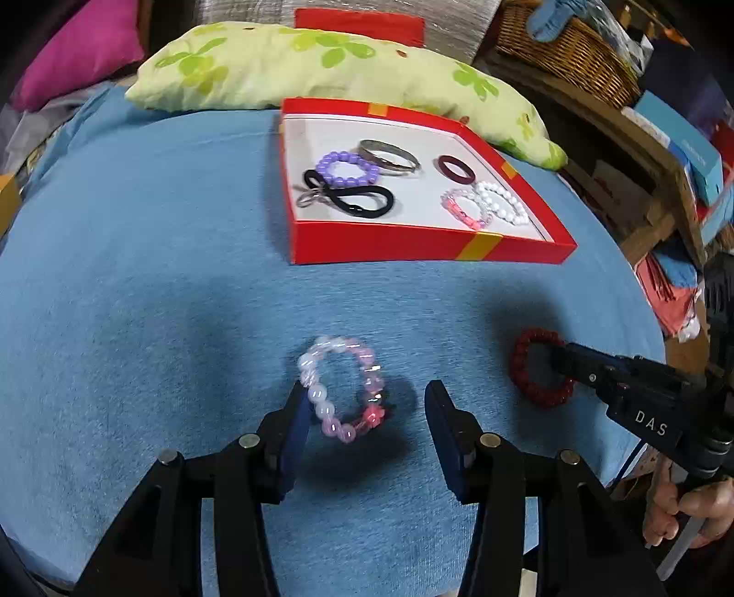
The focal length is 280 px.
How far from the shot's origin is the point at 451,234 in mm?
163

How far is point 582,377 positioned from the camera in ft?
0.465

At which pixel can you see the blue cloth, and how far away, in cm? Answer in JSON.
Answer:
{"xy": [137, 276], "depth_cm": 13.1}

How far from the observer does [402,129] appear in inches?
12.31

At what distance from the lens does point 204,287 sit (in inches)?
5.47

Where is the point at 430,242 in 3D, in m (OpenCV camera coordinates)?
(0.039, -0.045, 0.168)

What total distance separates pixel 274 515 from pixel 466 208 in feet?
0.865

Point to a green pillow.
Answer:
[320,69]

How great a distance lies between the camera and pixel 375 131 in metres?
0.290

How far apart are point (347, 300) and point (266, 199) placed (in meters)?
0.105

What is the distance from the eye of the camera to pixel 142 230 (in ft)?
0.488

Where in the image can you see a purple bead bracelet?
(348, 169)

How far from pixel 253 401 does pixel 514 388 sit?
146 mm

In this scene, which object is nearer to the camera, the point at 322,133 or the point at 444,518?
the point at 444,518

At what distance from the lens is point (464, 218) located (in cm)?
21.7

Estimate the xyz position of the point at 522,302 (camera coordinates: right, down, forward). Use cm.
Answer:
(11.8, -1.0, 19.0)

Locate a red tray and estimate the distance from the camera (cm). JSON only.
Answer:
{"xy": [413, 246], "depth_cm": 16.8}

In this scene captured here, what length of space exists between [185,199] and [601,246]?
55.1cm

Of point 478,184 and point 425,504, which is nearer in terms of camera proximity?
point 425,504

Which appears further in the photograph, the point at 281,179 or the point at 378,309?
the point at 281,179

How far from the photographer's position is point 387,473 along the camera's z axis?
0.116 metres
